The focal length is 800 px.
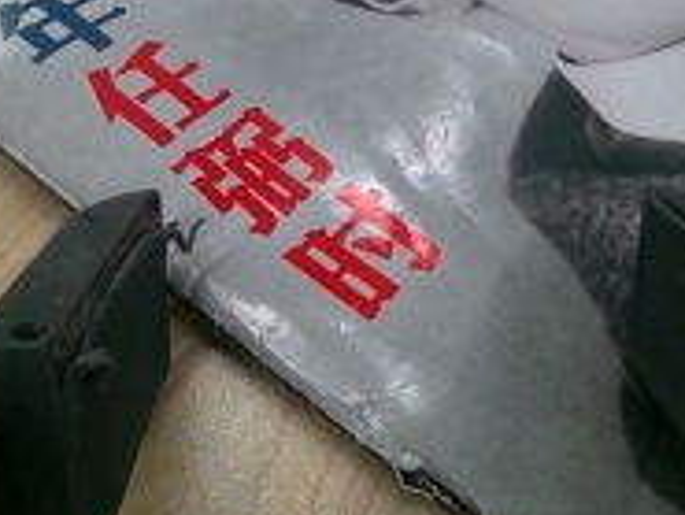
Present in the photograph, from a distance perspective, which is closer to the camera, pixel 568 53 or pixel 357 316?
pixel 357 316

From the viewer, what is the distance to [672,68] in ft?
0.425

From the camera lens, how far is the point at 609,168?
12.0cm

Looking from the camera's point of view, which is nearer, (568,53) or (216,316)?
(216,316)

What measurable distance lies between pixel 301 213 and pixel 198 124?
0.021 metres

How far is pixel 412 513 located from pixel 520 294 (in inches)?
1.25

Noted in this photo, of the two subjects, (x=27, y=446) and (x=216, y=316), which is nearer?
(x=27, y=446)

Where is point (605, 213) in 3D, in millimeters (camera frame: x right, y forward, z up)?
(38, 116, 7)

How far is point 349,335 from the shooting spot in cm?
10.4

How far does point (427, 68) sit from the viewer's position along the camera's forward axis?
12.5 cm

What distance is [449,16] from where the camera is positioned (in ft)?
0.428

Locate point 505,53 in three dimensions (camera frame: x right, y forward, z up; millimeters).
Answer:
(26, 128, 33)

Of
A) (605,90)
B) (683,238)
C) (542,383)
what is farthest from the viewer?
(605,90)

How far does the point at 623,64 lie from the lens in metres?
0.129

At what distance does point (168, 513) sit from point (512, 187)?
0.064 m

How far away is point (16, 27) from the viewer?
0.388 feet

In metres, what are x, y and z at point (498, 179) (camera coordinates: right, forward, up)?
(0.023, 0.117, 0.011)

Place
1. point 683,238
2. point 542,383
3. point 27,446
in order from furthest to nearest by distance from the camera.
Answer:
point 542,383
point 683,238
point 27,446

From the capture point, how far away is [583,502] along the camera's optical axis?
0.322 ft

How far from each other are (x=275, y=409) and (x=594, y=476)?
0.130 ft

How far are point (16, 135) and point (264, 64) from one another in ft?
0.125

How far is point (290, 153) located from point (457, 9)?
4.1 cm

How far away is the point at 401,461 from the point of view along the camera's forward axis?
99mm
